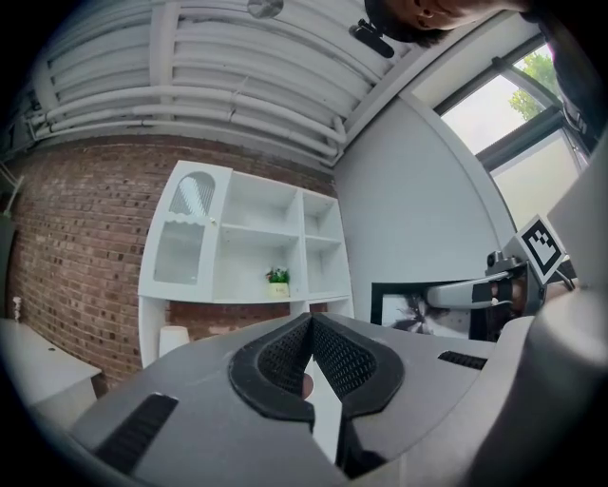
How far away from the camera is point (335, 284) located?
35.09 inches

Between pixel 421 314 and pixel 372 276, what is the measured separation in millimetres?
972

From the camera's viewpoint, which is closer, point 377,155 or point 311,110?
point 377,155

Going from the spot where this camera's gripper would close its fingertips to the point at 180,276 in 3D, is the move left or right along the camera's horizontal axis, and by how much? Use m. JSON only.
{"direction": "left", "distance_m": 0.491}

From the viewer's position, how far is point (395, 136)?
0.902 m

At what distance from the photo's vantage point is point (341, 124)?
1211mm

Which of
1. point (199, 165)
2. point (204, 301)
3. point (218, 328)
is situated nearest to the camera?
point (204, 301)

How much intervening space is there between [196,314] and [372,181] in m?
1.567

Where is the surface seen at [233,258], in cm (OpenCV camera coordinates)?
(-43.1, 9.1, 77.5)

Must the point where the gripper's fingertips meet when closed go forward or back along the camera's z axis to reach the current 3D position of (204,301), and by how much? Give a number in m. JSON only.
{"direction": "forward", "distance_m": 0.334}

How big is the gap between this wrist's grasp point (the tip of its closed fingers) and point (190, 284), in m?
0.567

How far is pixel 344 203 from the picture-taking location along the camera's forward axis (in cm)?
140.4

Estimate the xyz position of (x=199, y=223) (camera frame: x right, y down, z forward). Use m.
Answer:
(-0.454, -0.082, 0.521)

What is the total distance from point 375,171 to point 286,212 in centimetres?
82.9

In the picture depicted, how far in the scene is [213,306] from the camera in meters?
0.692

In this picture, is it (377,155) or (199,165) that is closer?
(199,165)

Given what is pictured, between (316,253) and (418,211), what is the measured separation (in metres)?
0.752

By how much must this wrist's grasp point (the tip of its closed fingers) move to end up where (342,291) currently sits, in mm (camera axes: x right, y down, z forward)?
(187, 223, 663)

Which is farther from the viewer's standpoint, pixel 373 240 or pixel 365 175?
pixel 365 175

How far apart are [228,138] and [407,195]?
5.077ft

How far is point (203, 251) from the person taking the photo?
49.8 cm

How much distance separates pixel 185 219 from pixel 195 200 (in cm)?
10.4

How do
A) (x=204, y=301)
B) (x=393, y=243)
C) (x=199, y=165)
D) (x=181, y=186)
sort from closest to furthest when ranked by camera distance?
(x=204, y=301) < (x=181, y=186) < (x=199, y=165) < (x=393, y=243)

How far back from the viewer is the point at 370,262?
1062 mm

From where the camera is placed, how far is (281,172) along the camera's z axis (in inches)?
49.24

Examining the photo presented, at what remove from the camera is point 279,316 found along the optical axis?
0.853 m

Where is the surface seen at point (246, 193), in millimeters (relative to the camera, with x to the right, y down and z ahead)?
(-388, -311, 844)
